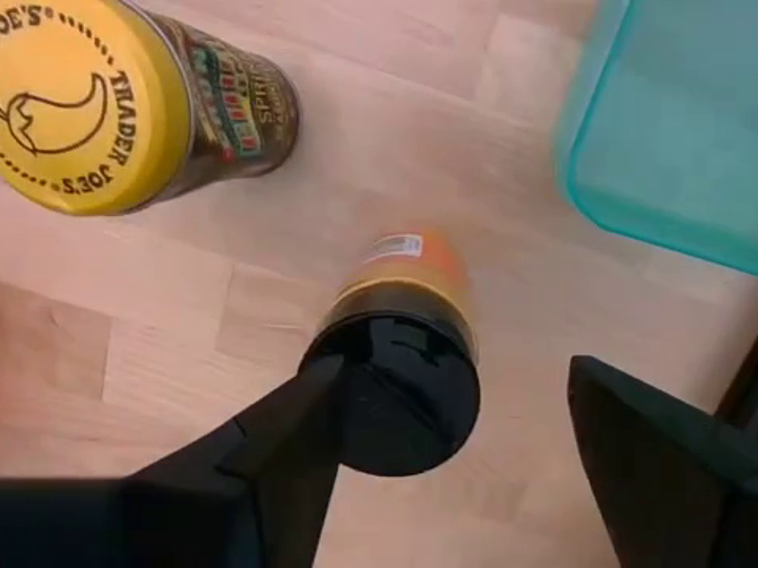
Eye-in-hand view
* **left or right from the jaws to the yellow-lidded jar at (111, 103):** Left
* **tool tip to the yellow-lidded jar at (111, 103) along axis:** 17 millimeters
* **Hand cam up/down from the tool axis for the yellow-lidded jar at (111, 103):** Up
